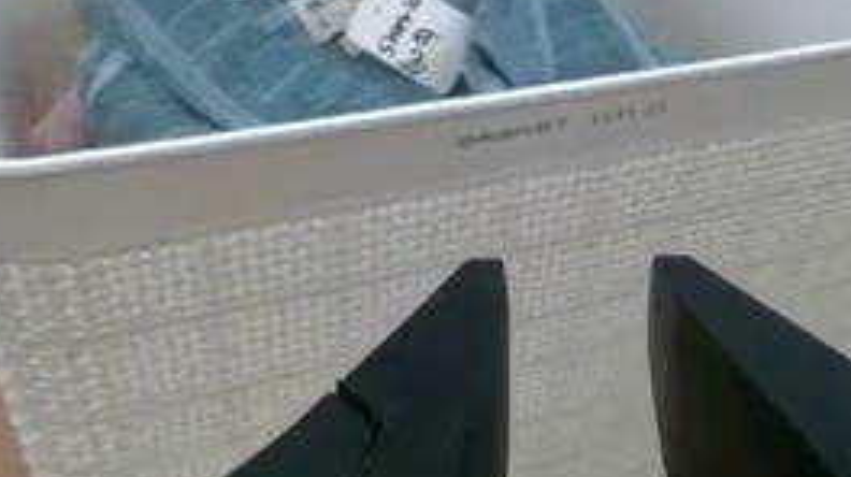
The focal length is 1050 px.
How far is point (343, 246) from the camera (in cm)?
24.2
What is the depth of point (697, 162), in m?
0.274
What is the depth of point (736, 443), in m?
0.079
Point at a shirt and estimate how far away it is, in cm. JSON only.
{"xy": [201, 62], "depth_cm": 38.0}
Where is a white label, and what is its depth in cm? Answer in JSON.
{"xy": [410, 30], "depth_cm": 42.3}
